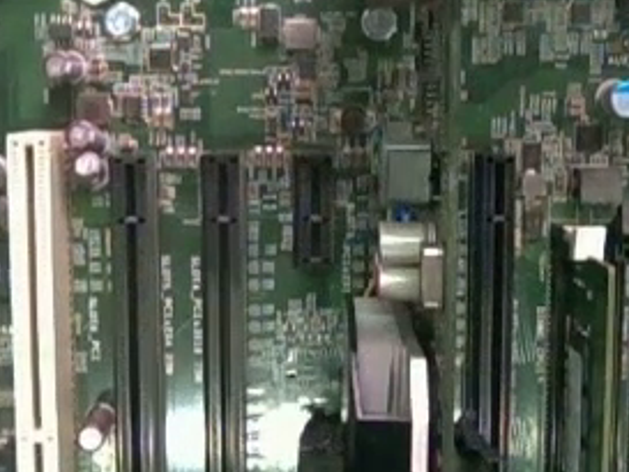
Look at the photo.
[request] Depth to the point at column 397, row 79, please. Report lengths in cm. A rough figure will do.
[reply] 21 centimeters
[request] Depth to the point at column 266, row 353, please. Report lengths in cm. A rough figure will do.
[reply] 22 centimeters
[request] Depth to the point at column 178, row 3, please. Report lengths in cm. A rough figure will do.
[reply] 20 centimeters
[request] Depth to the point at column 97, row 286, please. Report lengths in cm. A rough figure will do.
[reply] 21 centimeters
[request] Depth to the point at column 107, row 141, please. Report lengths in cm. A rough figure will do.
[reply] 21 centimeters
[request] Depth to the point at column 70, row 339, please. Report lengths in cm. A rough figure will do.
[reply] 21 centimeters
